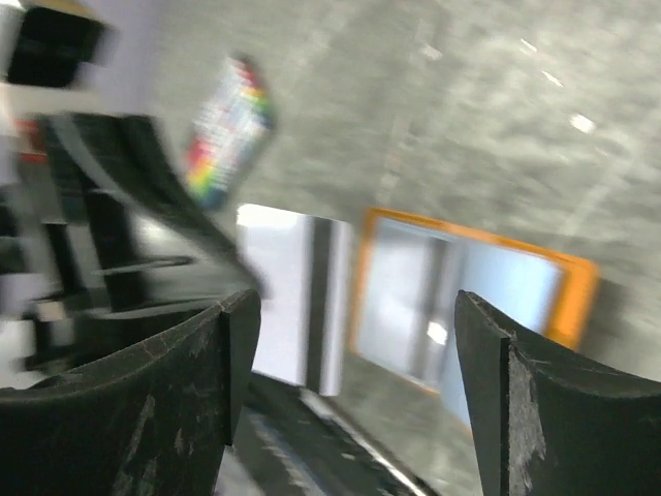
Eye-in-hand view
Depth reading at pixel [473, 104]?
0.252 m
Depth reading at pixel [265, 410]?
0.411 m
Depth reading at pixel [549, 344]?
0.091 m
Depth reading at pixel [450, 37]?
0.266 m
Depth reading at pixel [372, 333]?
0.296 m
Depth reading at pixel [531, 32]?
0.226 m
